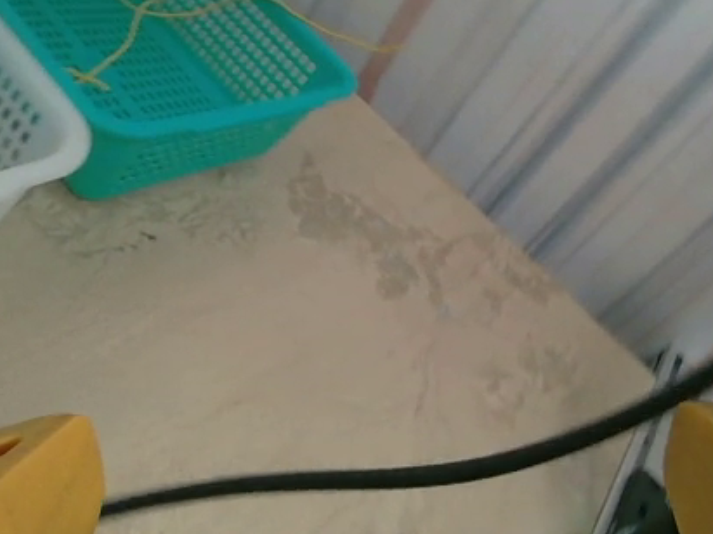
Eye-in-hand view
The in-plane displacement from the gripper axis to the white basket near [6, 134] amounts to 0.220 m left and 0.074 m down.
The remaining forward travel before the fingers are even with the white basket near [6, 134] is 0.302 m.
